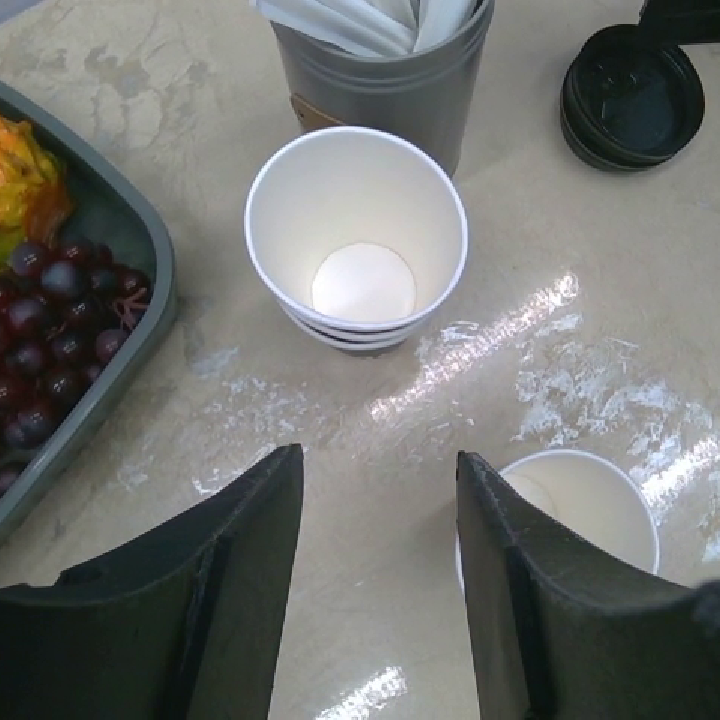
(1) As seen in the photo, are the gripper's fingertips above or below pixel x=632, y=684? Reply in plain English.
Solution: In the photo, the gripper's fingertips are above pixel x=632, y=684.
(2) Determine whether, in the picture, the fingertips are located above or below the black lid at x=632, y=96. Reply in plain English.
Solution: In the picture, the fingertips are below the black lid at x=632, y=96.
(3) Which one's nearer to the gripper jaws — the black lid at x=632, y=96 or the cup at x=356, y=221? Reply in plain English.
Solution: Of the black lid at x=632, y=96 and the cup at x=356, y=221, the one with less distance to the fingertips is the cup.
